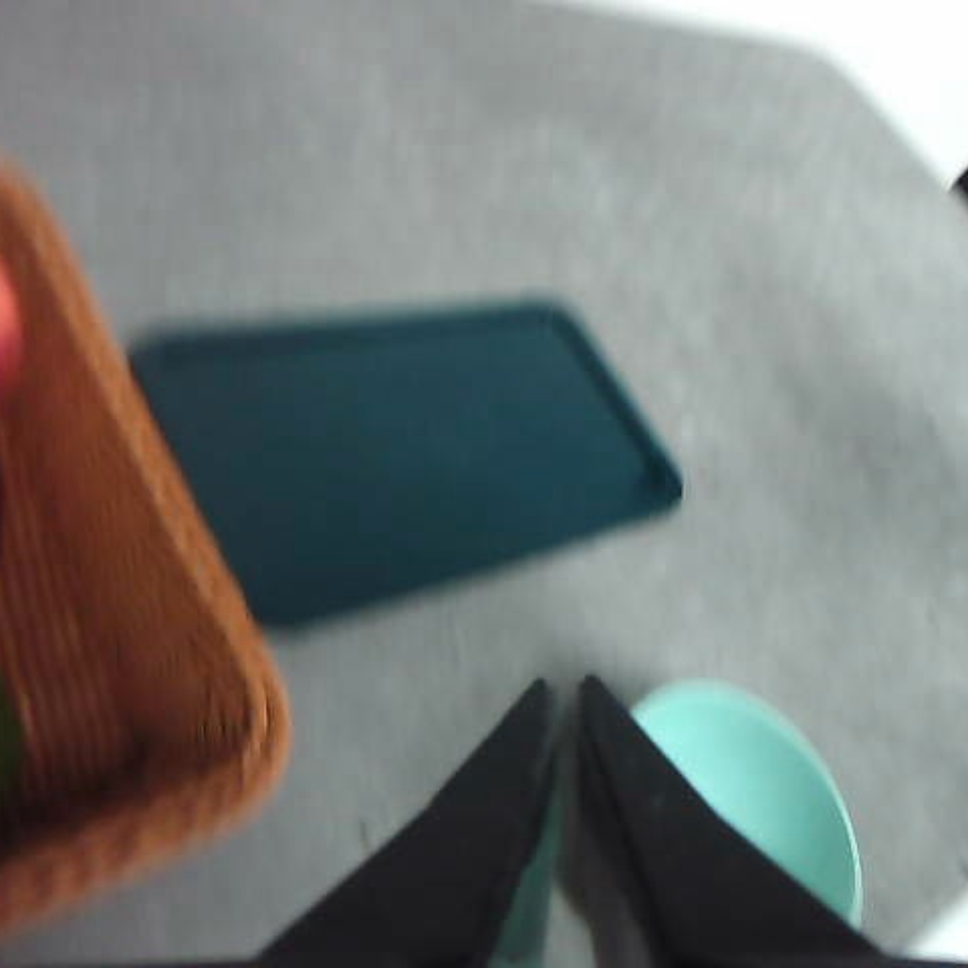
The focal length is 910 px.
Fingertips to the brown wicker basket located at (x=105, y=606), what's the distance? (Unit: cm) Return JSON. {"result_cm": 26.6}
